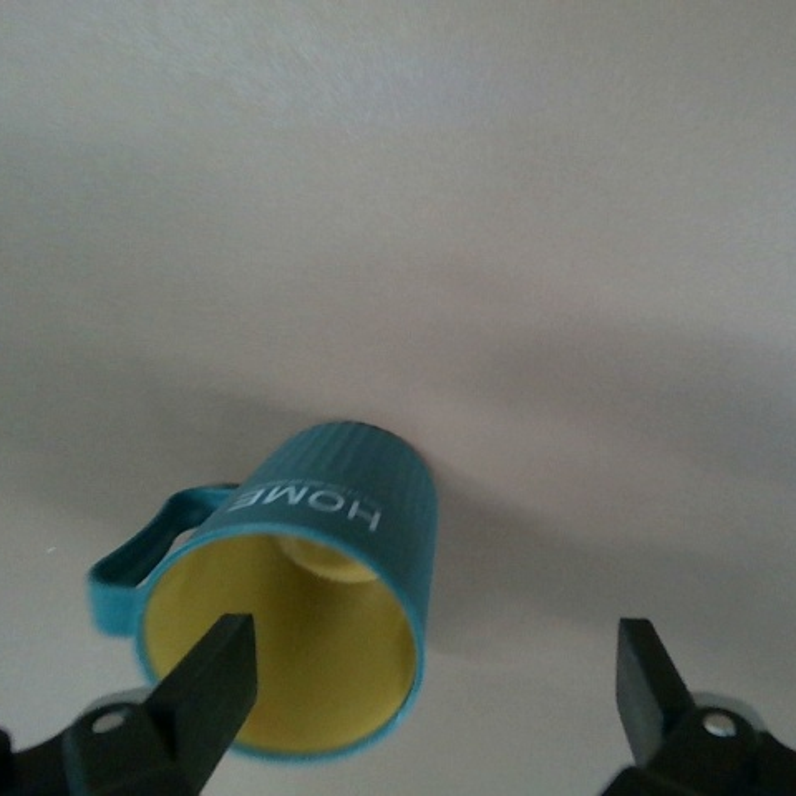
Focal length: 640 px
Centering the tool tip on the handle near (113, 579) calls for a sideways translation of 4.1 inches left.
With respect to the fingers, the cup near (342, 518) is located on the left.
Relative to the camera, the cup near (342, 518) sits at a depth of 7.3 inches.
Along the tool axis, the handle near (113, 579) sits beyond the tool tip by 1.3 inches.
